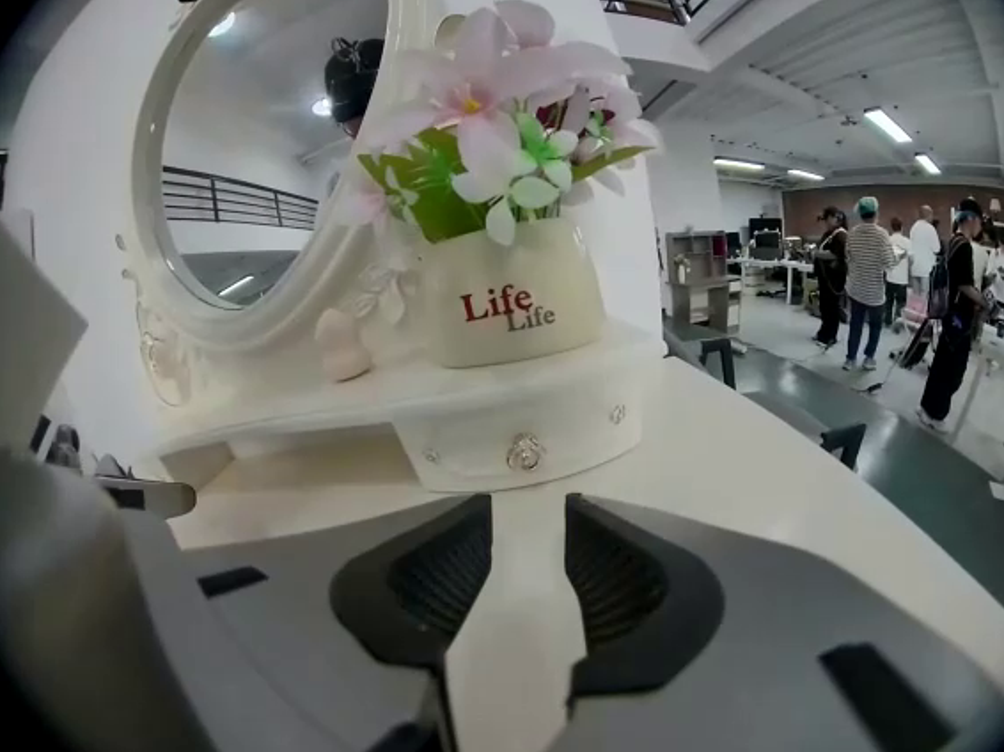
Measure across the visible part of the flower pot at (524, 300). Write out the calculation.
True size ≈ 10.6 cm
Edges: (423, 312), (594, 276)
Apparent size = √((594 - 423)² + (312 - 276)²) = 175 px
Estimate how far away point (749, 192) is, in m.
2.924
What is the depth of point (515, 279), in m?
0.138
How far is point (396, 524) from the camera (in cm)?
7.6
